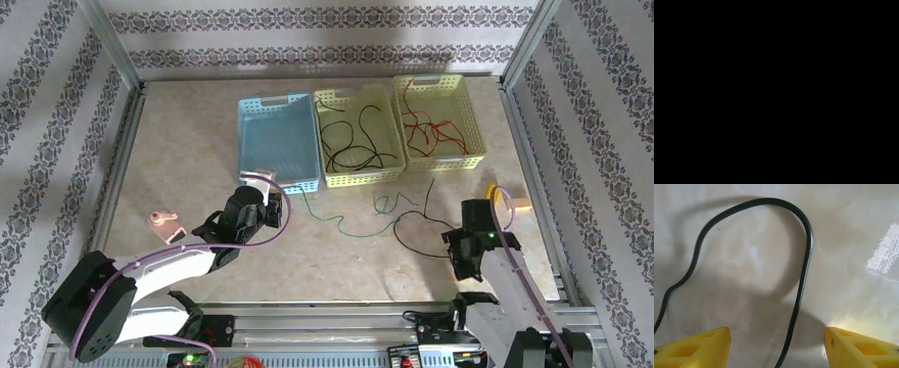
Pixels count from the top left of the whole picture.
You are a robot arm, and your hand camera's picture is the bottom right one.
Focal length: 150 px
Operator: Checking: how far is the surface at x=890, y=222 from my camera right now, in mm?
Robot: 66 mm
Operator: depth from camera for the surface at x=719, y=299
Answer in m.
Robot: 0.106 m
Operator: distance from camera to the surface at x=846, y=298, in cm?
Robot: 8.2 cm
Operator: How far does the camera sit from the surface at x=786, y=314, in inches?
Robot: 3.8 in
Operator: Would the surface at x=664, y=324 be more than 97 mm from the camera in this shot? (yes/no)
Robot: yes
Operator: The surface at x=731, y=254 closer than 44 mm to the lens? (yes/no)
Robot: no
